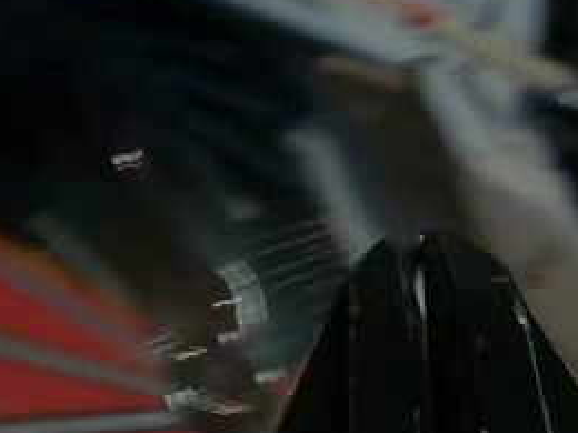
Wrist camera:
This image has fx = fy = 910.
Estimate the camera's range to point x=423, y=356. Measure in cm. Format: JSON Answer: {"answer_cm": 8.3}
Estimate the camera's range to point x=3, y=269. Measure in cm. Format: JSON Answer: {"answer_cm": 15.2}
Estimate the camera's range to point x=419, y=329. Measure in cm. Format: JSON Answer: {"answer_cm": 8.6}
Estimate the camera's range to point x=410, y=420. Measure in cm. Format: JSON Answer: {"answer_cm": 7.6}
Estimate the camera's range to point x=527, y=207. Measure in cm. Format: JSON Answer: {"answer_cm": 22.9}
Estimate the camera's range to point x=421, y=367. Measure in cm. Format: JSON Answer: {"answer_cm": 8.2}
